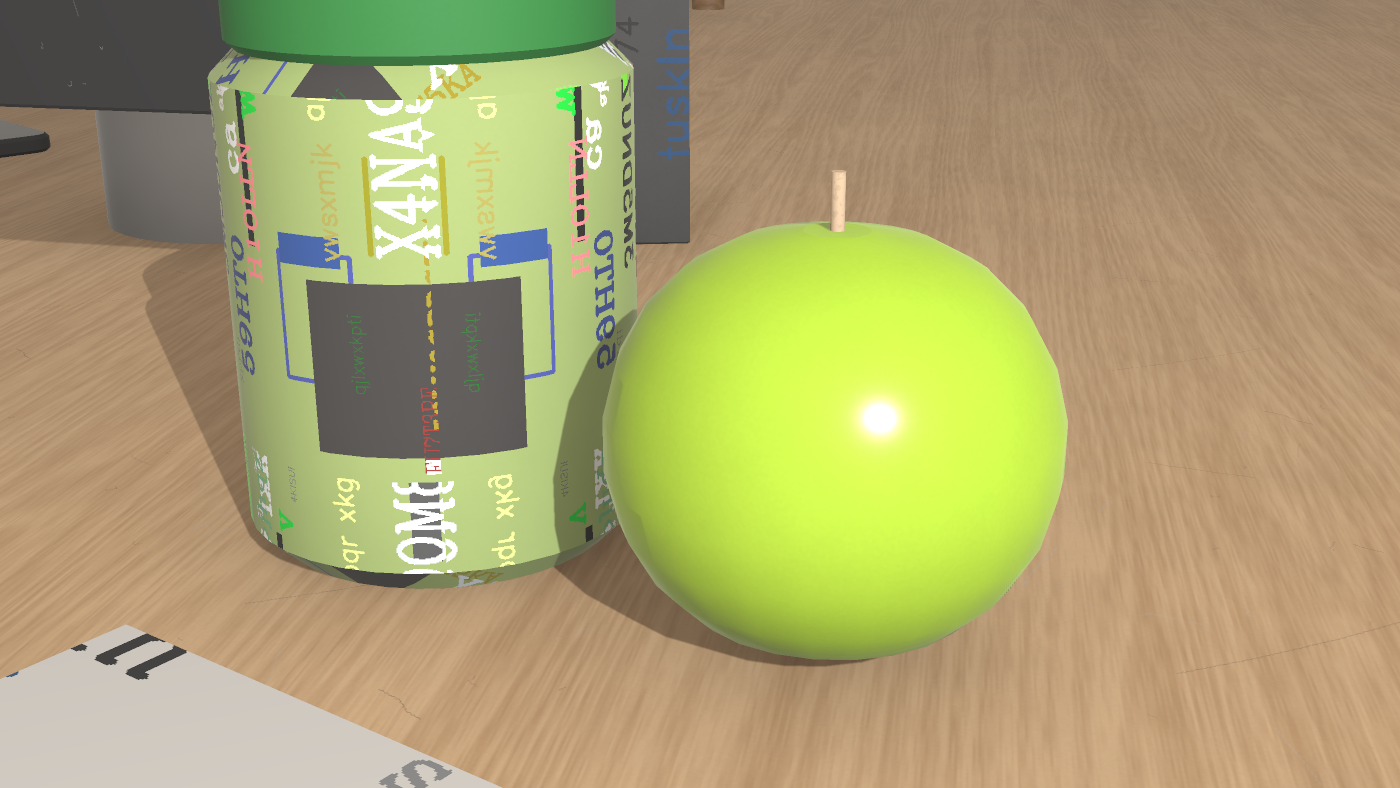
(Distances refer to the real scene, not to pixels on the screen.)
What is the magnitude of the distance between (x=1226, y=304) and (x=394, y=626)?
31.2 centimetres

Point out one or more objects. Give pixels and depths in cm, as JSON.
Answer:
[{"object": "jar", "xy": [426, 277], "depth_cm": 29.3}]

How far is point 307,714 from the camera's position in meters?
0.20

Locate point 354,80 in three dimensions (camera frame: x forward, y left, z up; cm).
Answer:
(28.5, 6.0, 5.5)

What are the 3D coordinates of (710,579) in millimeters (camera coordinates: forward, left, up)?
(265, -2, -30)

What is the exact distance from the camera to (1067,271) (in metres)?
0.55

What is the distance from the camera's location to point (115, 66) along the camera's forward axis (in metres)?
0.43

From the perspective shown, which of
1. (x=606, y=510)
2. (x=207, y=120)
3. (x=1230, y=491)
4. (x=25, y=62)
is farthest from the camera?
(x=207, y=120)

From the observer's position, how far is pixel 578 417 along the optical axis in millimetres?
315

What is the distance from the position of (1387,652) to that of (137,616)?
231mm

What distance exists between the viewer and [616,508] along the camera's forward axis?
28.6 cm

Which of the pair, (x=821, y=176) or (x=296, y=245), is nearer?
(x=296, y=245)

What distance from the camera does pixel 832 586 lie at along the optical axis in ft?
0.84

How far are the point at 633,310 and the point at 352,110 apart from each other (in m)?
0.07

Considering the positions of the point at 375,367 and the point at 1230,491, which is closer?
the point at 375,367

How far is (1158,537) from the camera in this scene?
34.2cm

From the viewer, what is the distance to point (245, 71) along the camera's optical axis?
11.65 inches

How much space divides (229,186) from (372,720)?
105mm
